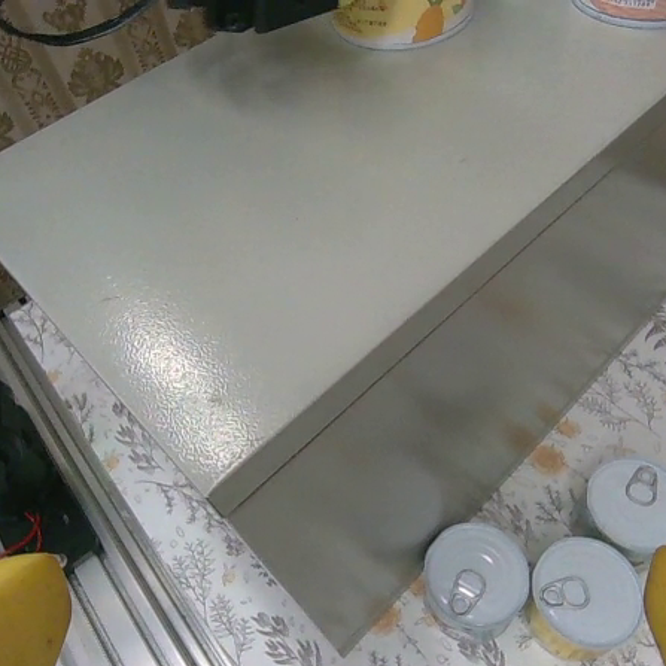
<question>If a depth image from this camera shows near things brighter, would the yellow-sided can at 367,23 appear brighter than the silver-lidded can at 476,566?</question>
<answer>yes</answer>
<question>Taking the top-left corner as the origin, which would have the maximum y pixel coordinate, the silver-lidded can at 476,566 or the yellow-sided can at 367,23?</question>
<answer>the silver-lidded can</answer>
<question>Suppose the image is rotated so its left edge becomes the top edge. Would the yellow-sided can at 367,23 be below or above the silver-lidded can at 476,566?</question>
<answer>above</answer>
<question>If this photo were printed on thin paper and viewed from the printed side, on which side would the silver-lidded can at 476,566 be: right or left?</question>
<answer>right</answer>
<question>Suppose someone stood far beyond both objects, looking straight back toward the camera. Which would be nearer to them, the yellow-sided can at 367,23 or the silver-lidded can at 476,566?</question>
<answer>the silver-lidded can</answer>
